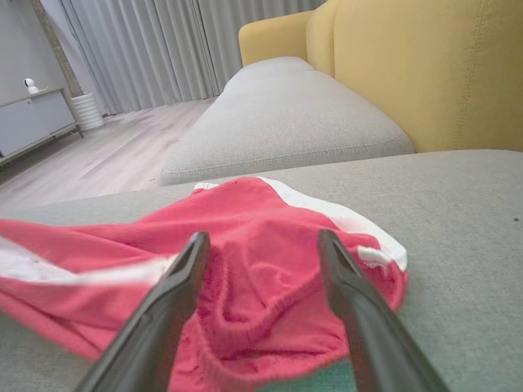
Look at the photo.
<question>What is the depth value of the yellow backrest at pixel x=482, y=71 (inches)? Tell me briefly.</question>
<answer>16.8 in or so.</answer>
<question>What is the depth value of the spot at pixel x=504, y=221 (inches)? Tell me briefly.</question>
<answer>8.7 in or so.</answer>
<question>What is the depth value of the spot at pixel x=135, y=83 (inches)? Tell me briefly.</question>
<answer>139.2 in or so.</answer>
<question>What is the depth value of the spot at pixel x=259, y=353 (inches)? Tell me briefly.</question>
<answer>5.9 in or so.</answer>
